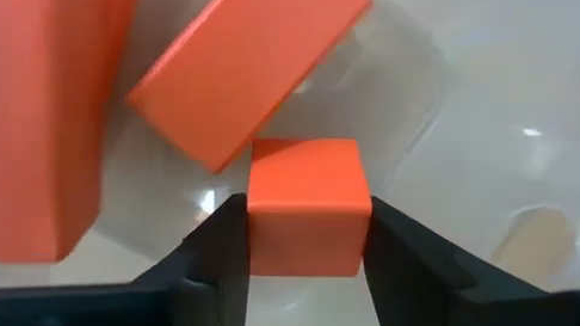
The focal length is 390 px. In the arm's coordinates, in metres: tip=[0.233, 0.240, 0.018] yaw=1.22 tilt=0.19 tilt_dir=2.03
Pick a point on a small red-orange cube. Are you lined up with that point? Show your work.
Small red-orange cube: at (307, 200)
Spot straight below the gripper: (317, 216)
Error right in the image ≈ -0.006 m
Error up in the image ≈ 0.011 m
Image right, in the arm's axes = (cos(yaw), sin(yaw)) = (cos(1.22), sin(1.22)) = (0.344, 0.939)
Image up, in the arm's axes = (-sin(yaw), cos(yaw)) = (-0.939, 0.344)
Move = error right × image right + error up × image up = -0.006 × (0.344, 0.939) + 0.011 × (-0.939, 0.344) = (-0.012, -0.002) m
Target = tip + move = (0.233, 0.240) + (-0.012, -0.002) = (0.221, 0.238) m
Distance to move = √((-0.012)² + (-0.002)²) = 0.012 m
Lined up (within 0.02 m)? 0.012 < 0.02, so yes
